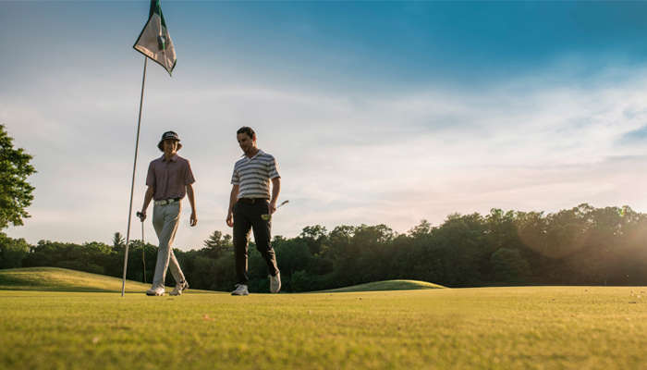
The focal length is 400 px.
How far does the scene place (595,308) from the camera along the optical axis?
391 centimetres

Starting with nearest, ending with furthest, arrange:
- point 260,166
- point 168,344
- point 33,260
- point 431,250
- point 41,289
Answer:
point 168,344 → point 260,166 → point 41,289 → point 431,250 → point 33,260

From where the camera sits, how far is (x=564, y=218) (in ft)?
193

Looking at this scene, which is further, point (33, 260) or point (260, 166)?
point (33, 260)

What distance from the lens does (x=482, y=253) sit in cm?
5988

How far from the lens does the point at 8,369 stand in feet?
4.25

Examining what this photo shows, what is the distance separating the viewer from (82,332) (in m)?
1.86

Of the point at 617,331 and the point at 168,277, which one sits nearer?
the point at 617,331

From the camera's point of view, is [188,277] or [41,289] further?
[188,277]

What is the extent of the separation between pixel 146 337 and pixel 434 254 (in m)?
59.2

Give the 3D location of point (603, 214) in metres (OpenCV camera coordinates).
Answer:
(41.15, 4.28, 59.31)

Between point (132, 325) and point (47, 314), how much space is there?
3.23ft

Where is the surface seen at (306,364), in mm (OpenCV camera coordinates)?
(-59, 622, 1396)

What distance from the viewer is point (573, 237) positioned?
55.5 m

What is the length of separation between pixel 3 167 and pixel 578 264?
6358cm

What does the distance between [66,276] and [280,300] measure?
864 inches

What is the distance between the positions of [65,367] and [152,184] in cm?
558

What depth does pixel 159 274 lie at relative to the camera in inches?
243

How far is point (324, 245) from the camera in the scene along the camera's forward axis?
73.2m

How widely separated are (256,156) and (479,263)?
59.1m

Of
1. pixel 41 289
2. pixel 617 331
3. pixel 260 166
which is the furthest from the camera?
pixel 41 289

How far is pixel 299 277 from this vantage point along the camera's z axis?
62.5 metres

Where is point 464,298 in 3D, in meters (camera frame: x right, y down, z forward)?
(2.06, 1.65, 5.89)
